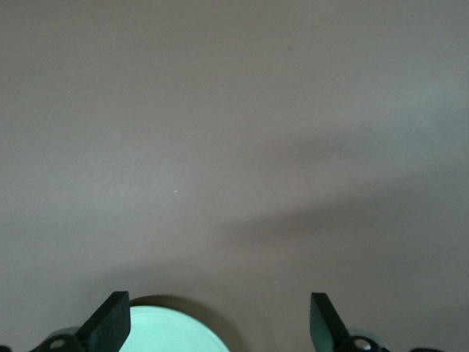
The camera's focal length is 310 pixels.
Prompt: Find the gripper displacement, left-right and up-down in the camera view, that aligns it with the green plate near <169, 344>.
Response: left: 6.7 centimetres, down: 11.8 centimetres

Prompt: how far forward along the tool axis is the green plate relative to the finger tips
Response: 16.1 centimetres

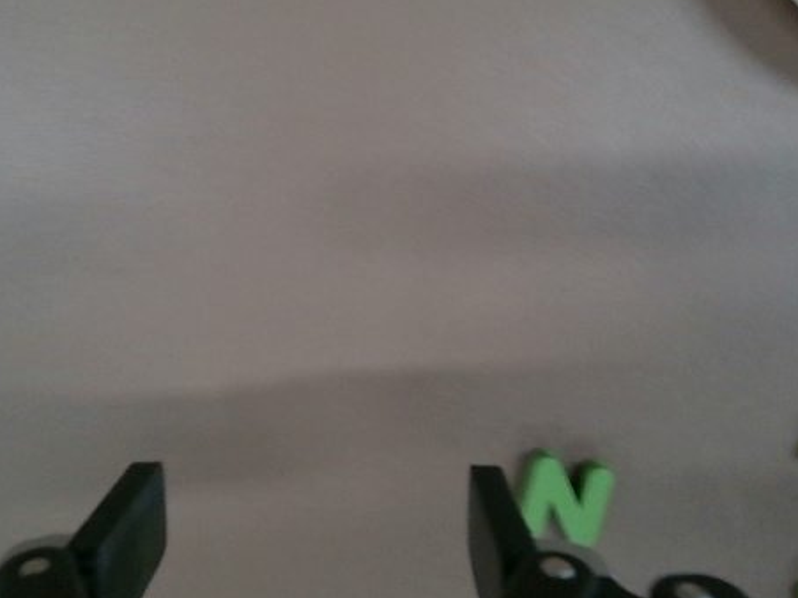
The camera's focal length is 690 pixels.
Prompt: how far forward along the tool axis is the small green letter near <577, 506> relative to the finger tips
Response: 8.3 centimetres

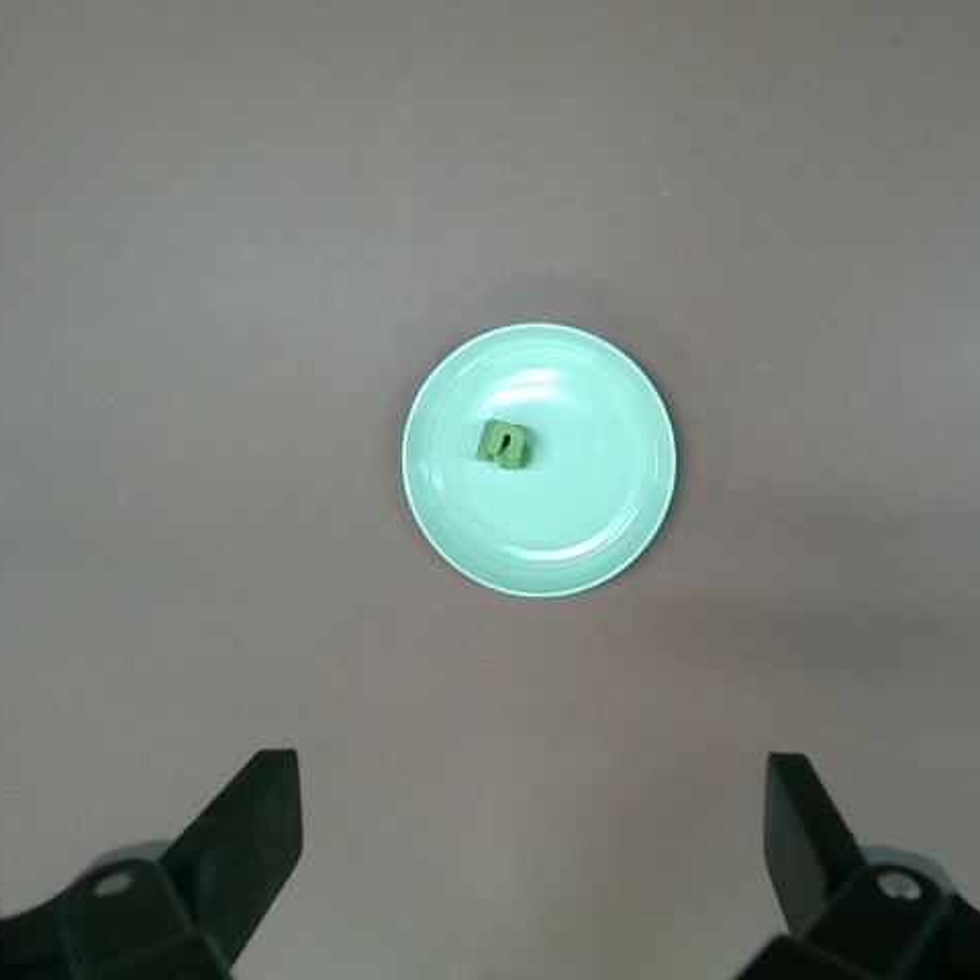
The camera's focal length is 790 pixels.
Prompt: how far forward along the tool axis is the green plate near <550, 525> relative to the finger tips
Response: 44.1 centimetres

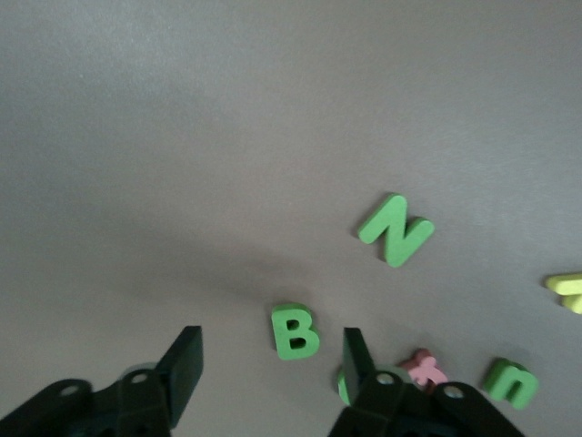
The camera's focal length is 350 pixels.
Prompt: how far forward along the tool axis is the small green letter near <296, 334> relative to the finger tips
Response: 3.7 centimetres

